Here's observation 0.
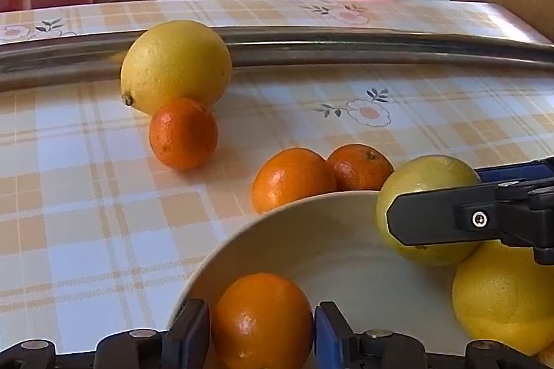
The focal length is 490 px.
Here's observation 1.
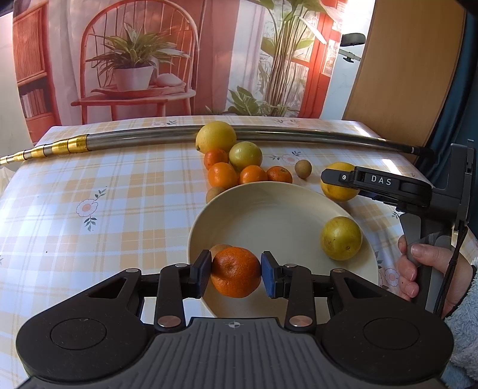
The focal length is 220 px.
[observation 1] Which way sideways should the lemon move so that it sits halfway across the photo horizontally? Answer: left
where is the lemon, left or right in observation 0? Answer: left
